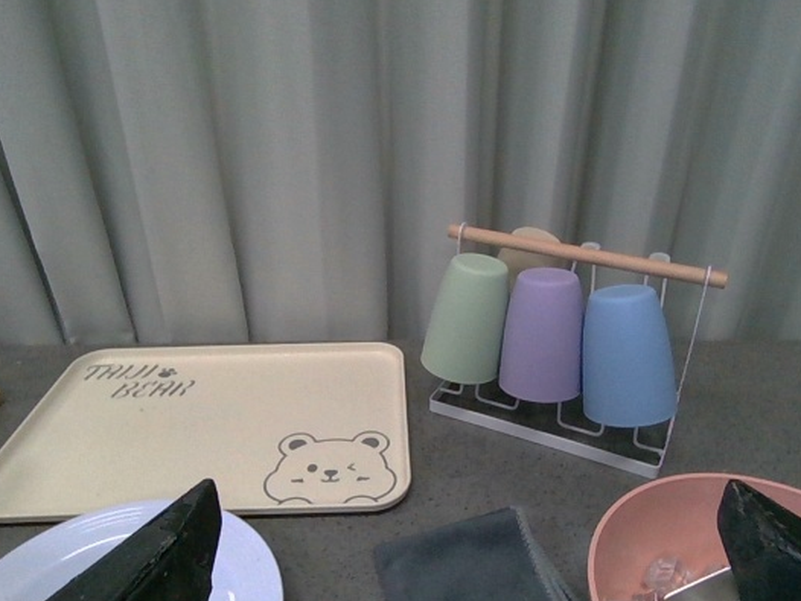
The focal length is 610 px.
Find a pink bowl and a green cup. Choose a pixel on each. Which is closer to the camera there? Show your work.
Pink bowl: at (666, 518), depth ~ 40.2 cm
Green cup: at (462, 344), depth ~ 57.0 cm
Depths: 40.2 < 57.0
Answer: pink bowl
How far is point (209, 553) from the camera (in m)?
0.096
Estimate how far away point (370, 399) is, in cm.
65.2
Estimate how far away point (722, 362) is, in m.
0.726
